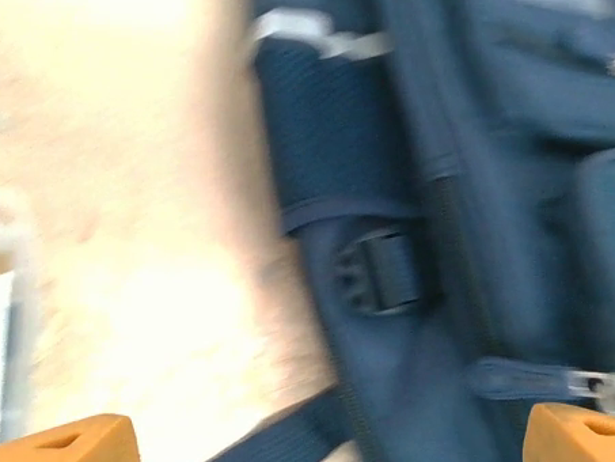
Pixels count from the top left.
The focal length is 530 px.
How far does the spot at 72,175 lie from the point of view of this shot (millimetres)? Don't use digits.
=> two hundred five millimetres
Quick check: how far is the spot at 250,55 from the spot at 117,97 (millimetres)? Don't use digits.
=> fifty-eight millimetres
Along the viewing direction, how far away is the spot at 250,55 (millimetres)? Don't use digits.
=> two hundred five millimetres
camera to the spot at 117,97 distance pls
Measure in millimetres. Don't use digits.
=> two hundred sixteen millimetres
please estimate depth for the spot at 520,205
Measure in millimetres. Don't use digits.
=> one hundred eighty-six millimetres
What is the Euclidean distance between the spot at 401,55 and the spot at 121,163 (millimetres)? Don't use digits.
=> one hundred seventeen millimetres
